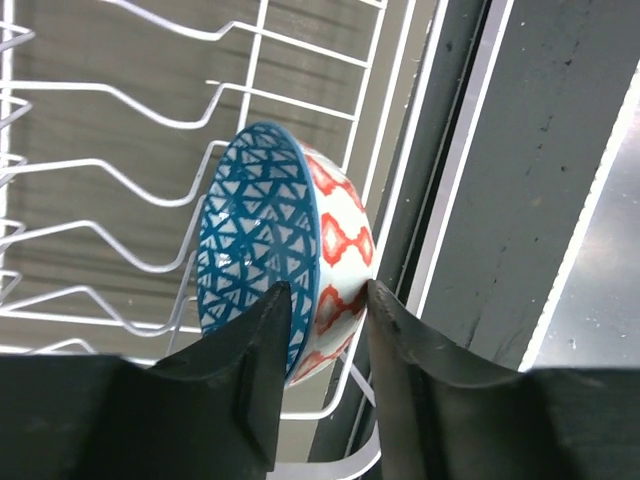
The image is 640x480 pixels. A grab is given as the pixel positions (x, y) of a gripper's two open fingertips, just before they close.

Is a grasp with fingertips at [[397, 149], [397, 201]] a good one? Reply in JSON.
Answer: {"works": false, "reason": "slips"}

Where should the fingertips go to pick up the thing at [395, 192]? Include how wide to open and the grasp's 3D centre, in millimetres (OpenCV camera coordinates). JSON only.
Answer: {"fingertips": [[376, 177], [414, 186]], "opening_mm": 27, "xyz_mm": [46, -38, 255]}

